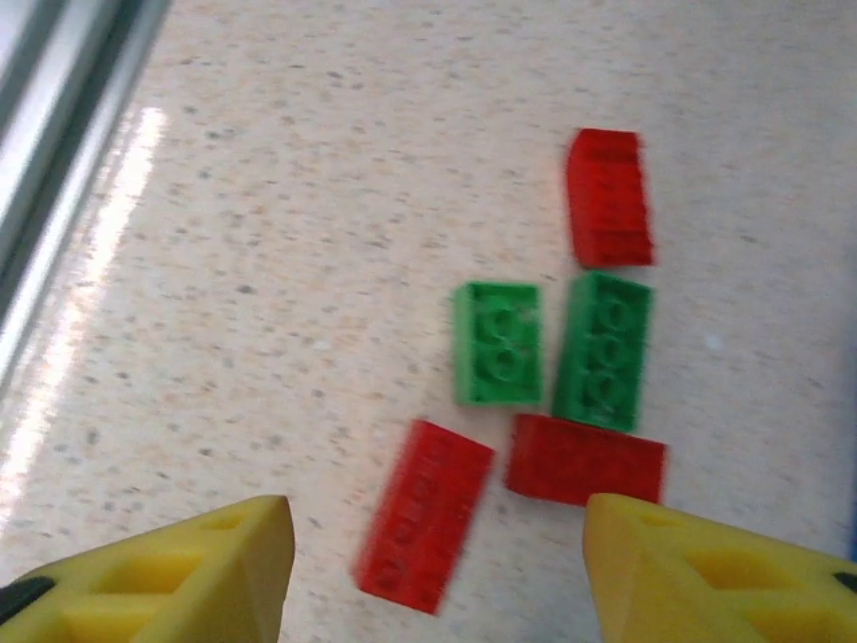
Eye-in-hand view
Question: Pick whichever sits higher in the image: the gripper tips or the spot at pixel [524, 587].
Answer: the gripper tips

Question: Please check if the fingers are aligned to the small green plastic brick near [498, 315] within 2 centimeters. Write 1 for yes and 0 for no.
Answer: 0

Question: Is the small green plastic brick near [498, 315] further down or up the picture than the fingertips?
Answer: up

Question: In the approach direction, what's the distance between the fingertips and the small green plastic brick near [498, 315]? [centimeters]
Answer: 12.3 centimeters

